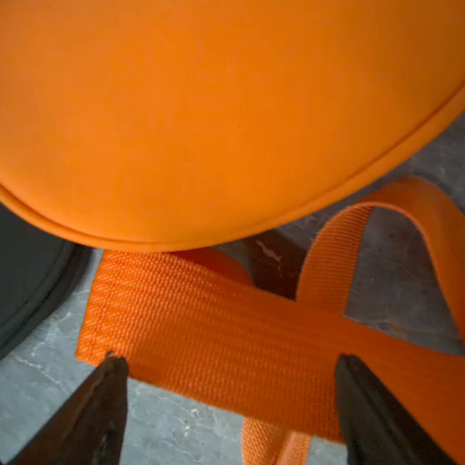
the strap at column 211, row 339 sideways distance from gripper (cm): left: 0.7
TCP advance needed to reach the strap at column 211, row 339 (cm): 0.8
